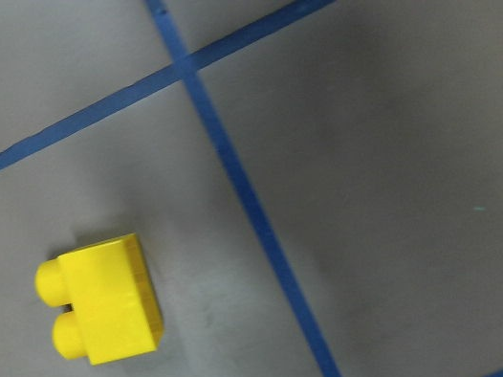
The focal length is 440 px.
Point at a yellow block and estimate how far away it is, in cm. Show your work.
Location: (113, 322)
Opposite edges: (82, 247), (114, 358)
Apparent size = √((114 − 82)² + (358 − 247)²) = 116 px
Real size ≈ 6.2 cm
Depth = focal length × real size / apparent size = 440 × 6.2 / 116 = 23.5 cm
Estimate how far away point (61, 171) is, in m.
0.262
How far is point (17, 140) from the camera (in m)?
0.262
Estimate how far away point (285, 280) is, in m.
0.261
